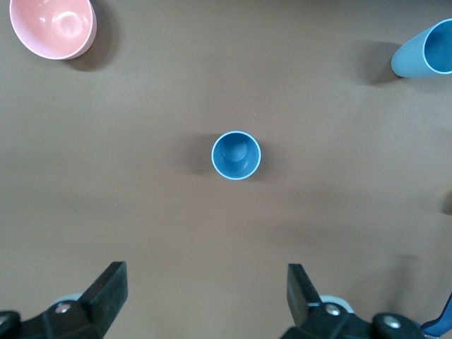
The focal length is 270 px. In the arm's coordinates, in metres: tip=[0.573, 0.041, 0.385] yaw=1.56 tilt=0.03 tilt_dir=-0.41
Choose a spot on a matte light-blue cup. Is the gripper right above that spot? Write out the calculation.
Matte light-blue cup: at (236, 151)
Where the gripper would land: (223, 171)
Gap right in the picture ≈ 0.027 m
Gap up in the picture ≈ 0.041 m
Picture right, in the arm's axes = (cos(yaw), sin(yaw)) = (cos(1.56), sin(1.56)) = (0.011, 1.000)
Picture up, in the arm's axes = (-sin(yaw), cos(yaw)) = (-1.000, 0.011)
Move = gap right × picture right + gap up × picture up = 0.027 × (0.011, 1.000) + 0.041 × (-1.000, 0.011) = (-0.041, 0.027) m
Target = tip + move = (0.573, 0.041) + (-0.041, 0.027) = (0.532, 0.068) m
Length of the move = √((-0.041)² + 0.027²) = 0.049 m
Lined up (within 0.02 m)? 0.049 ≥ 0.02, so no
